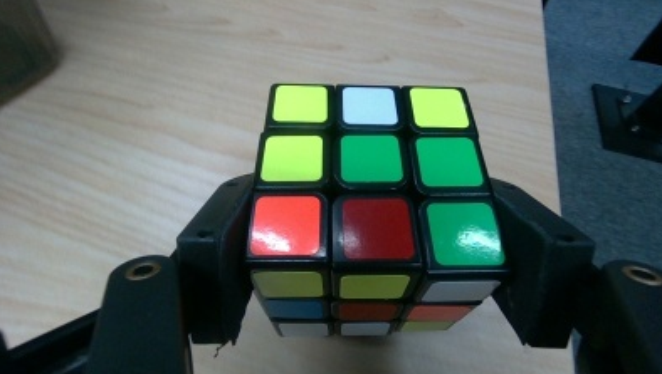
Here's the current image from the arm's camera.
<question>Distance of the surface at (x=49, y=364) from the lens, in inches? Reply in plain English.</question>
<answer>Measured from the camera, the surface at (x=49, y=364) is 2.4 inches away.</answer>
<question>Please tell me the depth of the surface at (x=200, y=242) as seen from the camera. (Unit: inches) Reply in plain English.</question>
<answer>The surface at (x=200, y=242) is at a depth of 2.5 inches.</answer>
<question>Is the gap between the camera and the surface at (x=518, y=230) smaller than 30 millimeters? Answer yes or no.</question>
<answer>No.</answer>
